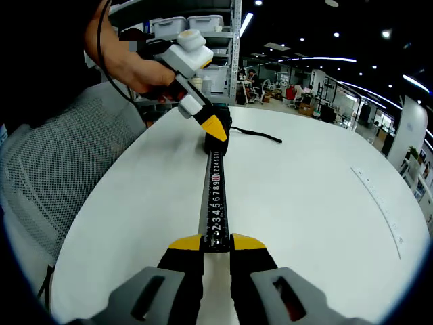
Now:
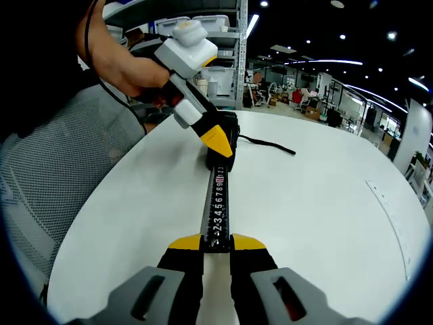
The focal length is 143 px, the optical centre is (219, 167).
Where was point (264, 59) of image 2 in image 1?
[257, 56]
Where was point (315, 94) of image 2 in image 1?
[309, 91]
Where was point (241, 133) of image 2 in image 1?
[233, 125]
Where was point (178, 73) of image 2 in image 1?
[182, 73]
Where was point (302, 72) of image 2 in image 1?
[295, 69]
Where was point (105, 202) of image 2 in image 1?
[114, 186]
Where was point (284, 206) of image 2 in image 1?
[272, 183]
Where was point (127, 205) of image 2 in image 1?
[135, 186]
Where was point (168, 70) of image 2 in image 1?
[173, 71]
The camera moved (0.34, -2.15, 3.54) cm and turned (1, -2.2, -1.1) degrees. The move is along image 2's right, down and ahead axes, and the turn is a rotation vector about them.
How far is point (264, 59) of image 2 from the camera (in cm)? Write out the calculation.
Same point in image 1: (257, 56)
Lens distortion: too large to triangulate
Depth by eye: about 451.0 cm
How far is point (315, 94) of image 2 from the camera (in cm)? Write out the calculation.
Same point in image 1: (309, 91)
Lens distortion: too large to triangulate
Depth by eye: about 374.0 cm
